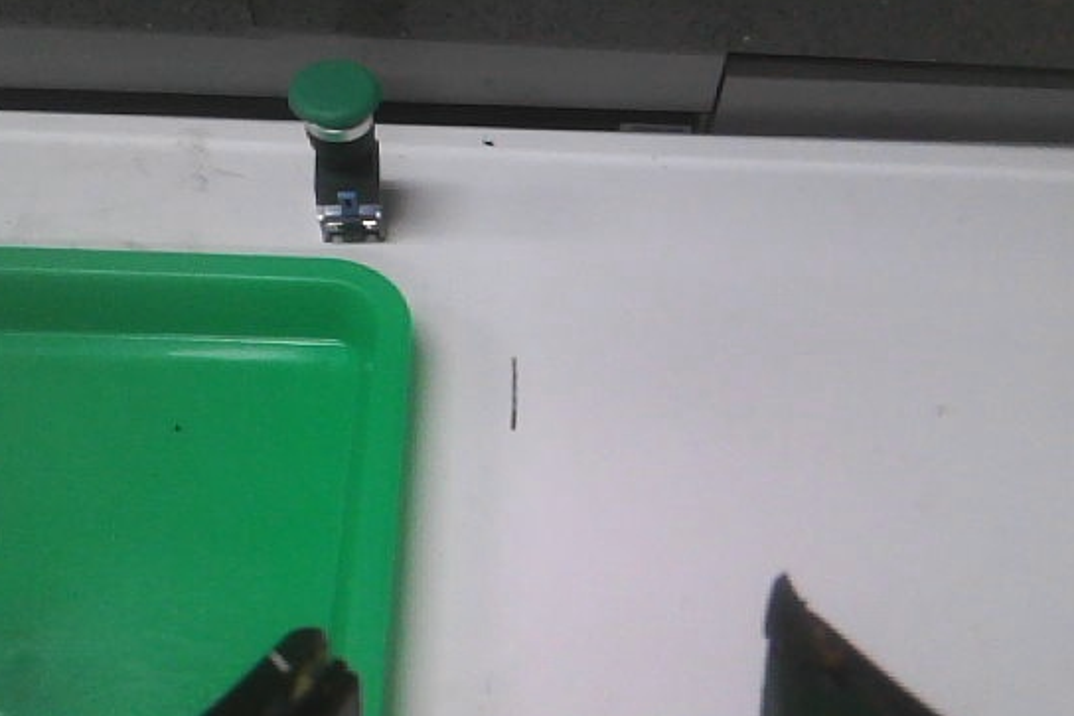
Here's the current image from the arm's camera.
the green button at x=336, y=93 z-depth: 40.5 centimetres
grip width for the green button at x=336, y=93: 3.7 centimetres
